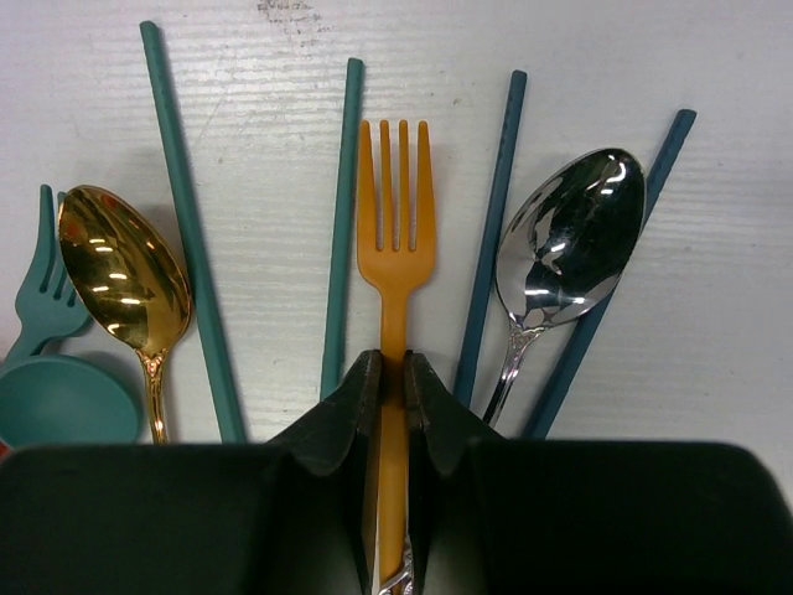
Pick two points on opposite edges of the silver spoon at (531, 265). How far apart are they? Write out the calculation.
Physical size ~ 2.9 cm
Opposite edges: (503, 240), (584, 311)
Size in pixels = sqrt((584 - 503)**2 + (311 - 240)**2) = 108 px
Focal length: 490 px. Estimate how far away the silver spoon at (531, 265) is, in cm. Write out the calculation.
Depth = focal length * physical size / size in pixels = 490 * 2.9 / 108 = 13.2 cm
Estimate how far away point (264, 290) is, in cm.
15.0
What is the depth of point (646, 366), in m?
0.149
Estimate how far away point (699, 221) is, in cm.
14.0
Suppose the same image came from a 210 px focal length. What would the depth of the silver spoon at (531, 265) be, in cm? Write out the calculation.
Depth = focal length * physical size / size in pixels = 210 * 2.9 / 108 = 5.6 cm
